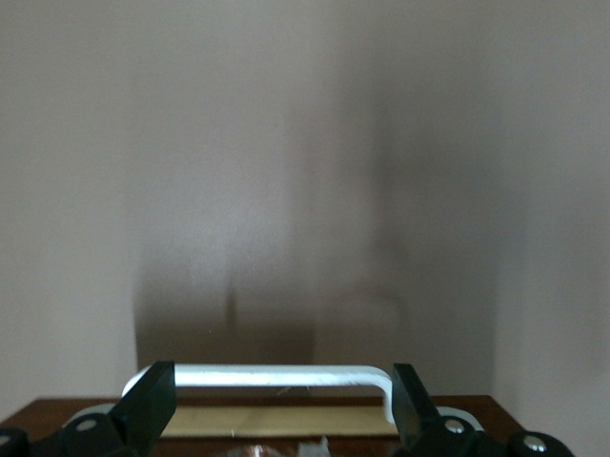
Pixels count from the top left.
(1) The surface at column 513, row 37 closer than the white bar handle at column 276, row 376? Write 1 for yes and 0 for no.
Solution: 0
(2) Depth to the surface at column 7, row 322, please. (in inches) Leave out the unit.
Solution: 14.2
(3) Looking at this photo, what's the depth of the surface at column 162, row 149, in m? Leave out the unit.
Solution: 0.349
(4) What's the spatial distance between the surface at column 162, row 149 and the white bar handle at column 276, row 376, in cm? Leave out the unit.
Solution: 23.9
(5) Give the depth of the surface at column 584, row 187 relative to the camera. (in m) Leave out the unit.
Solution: 0.356
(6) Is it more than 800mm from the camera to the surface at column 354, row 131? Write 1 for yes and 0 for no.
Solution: 0
